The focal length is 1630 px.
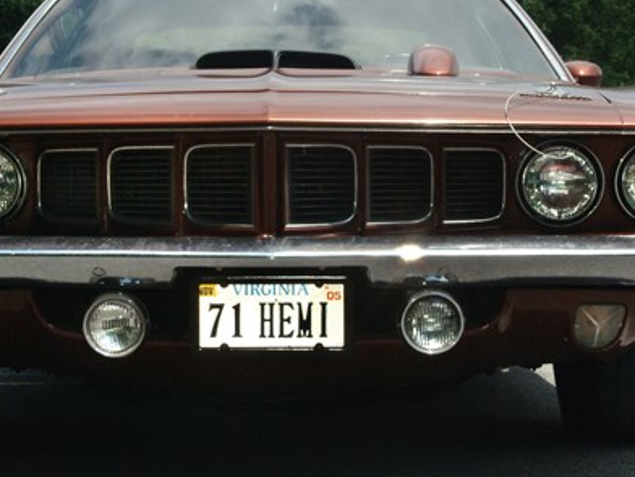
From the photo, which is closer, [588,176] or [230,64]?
[588,176]

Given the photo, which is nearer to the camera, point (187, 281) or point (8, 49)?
point (187, 281)

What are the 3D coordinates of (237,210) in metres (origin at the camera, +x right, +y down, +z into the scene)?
(-0.21, -0.07, 4.16)

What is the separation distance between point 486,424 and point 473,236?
1320 millimetres

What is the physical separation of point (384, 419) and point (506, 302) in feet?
4.48

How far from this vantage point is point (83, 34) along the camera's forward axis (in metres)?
5.56

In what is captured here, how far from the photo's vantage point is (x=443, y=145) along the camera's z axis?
421 centimetres

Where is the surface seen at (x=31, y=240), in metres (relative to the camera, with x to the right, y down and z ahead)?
(-0.72, 0.01, 4.10)

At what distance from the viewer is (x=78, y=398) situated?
5999 millimetres

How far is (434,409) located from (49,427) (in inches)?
53.0

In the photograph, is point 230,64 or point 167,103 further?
point 230,64

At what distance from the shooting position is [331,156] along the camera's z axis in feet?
13.7

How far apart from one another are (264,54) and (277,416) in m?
1.23

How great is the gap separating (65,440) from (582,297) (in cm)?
172

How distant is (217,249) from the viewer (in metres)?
4.01

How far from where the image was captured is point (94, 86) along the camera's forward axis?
456 centimetres

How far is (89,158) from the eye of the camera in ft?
13.9

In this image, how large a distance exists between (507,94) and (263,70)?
0.85 meters

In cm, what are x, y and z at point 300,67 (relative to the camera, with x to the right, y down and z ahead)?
(-5, -54, 509)

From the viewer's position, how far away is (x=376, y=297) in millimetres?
4172

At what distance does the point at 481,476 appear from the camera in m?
4.43
